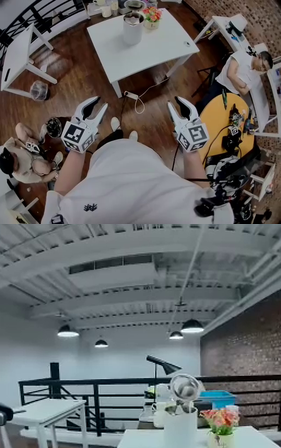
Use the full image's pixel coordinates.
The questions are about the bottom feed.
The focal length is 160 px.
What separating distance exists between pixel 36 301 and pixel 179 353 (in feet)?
16.651

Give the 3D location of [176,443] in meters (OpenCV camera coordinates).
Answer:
(0.143, 0.394, 0.525)

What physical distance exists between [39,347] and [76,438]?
147.43 inches

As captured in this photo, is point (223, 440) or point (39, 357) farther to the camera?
point (39, 357)

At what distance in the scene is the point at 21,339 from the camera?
4.124 meters

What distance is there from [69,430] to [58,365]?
1870 mm

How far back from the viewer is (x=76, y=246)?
2.367 m

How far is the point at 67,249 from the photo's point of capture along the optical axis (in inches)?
93.69

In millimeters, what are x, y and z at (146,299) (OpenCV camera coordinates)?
(163, -923, 4201)

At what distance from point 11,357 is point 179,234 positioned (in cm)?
454.0

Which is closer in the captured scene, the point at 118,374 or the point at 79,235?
the point at 79,235

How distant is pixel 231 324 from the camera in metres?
4.450

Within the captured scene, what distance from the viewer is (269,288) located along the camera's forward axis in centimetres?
270.0

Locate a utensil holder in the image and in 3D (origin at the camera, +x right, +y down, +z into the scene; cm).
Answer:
(181, 429), at (15.4, 33.2, 53.0)

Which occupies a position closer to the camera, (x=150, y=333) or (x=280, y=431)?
(x=280, y=431)

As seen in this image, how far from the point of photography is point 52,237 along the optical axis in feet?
7.453

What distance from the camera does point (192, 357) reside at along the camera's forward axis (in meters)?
6.139

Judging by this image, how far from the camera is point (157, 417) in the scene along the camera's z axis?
0.949 metres
